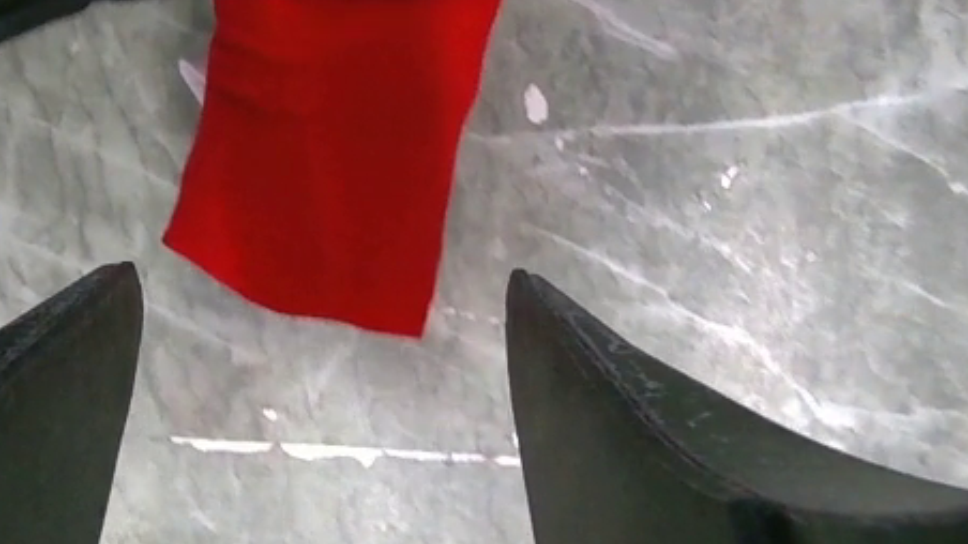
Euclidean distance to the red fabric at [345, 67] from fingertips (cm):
4.6
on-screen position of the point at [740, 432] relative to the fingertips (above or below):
below
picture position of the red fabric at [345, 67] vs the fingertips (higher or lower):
higher
